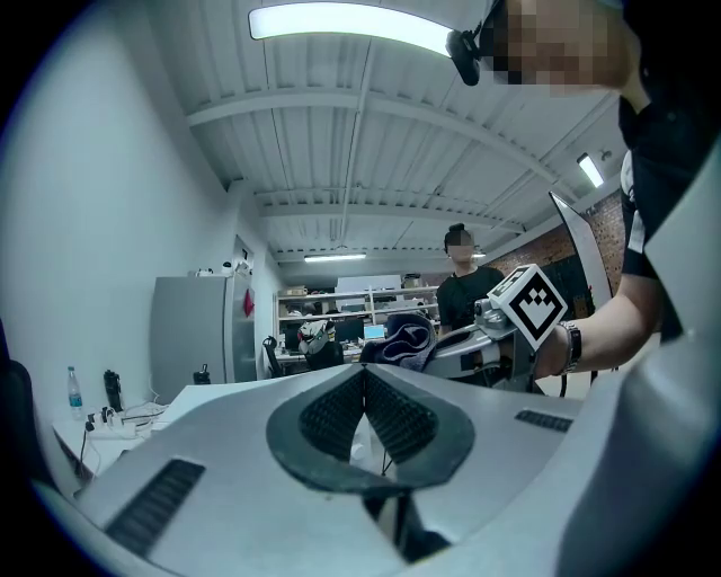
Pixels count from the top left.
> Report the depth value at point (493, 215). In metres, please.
2.78 m
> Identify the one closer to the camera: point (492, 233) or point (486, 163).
Point (486, 163)
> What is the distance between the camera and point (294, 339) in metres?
2.95 m
